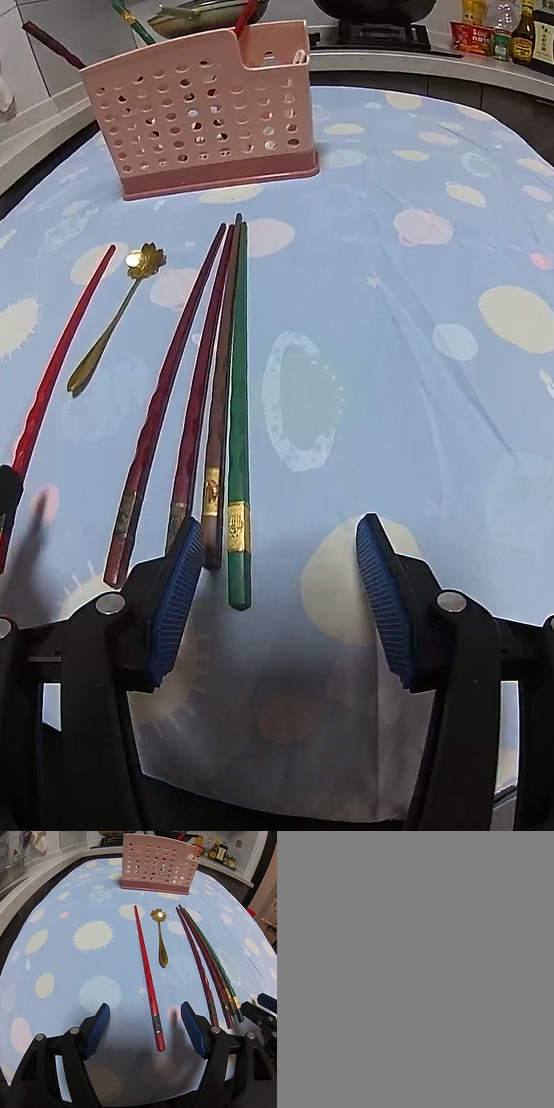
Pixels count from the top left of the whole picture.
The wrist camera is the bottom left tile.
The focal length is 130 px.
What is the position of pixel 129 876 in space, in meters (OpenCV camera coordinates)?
(-0.024, -0.222, 0.257)

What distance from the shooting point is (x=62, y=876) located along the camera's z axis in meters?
0.383

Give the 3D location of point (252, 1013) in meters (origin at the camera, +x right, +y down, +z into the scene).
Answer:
(0.133, 0.053, 0.105)

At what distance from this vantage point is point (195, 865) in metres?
0.221

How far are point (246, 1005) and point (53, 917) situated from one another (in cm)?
34.6

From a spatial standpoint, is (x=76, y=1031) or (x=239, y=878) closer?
(x=76, y=1031)

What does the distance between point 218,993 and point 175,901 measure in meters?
0.221

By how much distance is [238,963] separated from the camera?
7.33 inches

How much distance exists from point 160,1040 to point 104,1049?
58mm

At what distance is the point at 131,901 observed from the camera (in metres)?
0.246

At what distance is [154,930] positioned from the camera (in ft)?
0.667

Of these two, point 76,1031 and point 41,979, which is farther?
point 41,979

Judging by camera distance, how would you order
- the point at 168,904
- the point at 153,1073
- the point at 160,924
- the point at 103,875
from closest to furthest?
the point at 153,1073
the point at 160,924
the point at 168,904
the point at 103,875

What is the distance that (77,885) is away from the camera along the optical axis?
11.04 inches

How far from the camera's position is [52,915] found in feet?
0.683

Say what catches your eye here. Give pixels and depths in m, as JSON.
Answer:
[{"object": "counter", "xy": [59, 959], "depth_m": 0.162}]

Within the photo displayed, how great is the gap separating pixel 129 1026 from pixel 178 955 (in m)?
0.118

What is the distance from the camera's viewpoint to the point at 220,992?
15.1 cm
